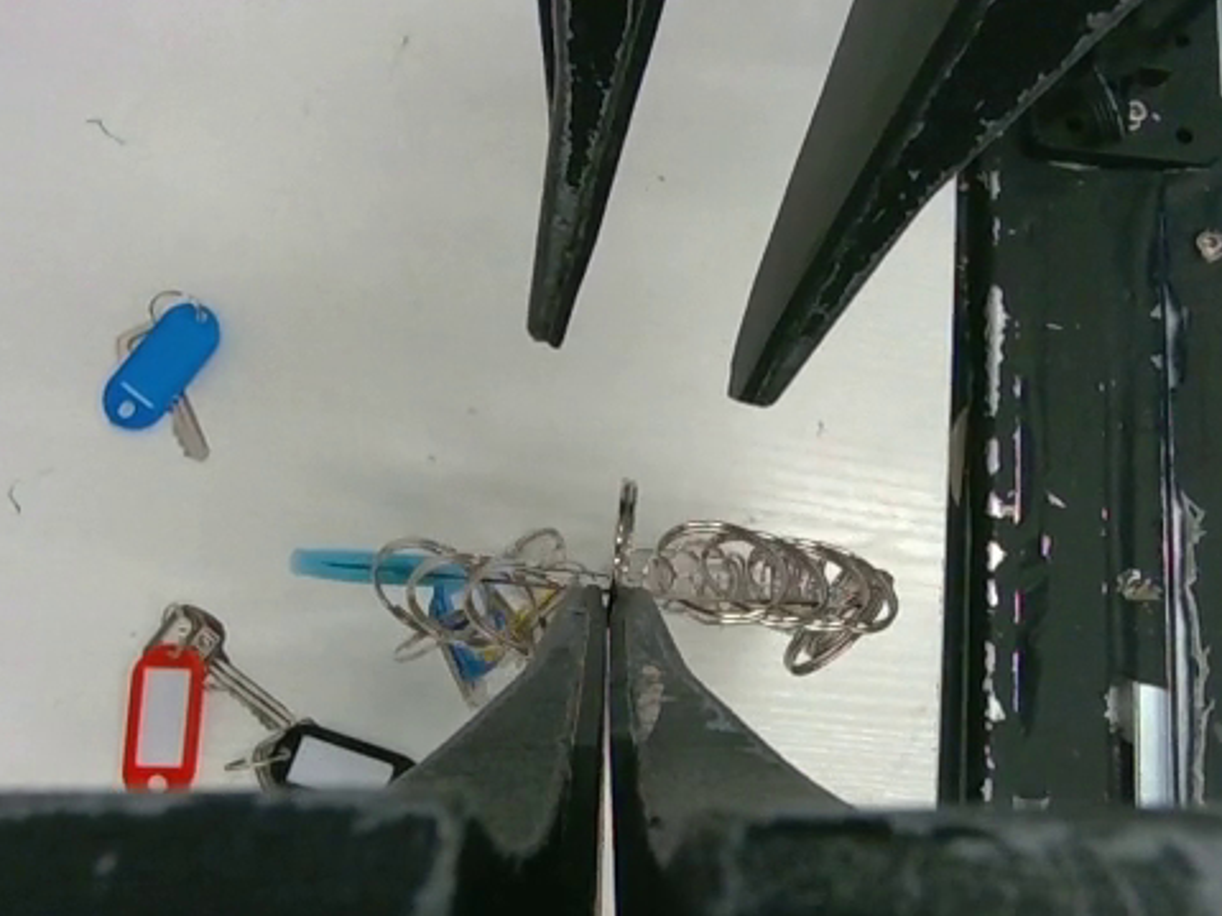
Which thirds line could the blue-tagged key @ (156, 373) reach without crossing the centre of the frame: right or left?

left

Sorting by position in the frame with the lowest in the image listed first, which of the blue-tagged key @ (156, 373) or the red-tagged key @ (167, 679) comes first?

the red-tagged key

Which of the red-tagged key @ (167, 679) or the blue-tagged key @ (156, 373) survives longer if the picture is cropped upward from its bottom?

the blue-tagged key

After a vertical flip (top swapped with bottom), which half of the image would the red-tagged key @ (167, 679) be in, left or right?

left

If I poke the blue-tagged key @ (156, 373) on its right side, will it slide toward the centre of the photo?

no

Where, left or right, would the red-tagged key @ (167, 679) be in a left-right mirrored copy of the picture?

right

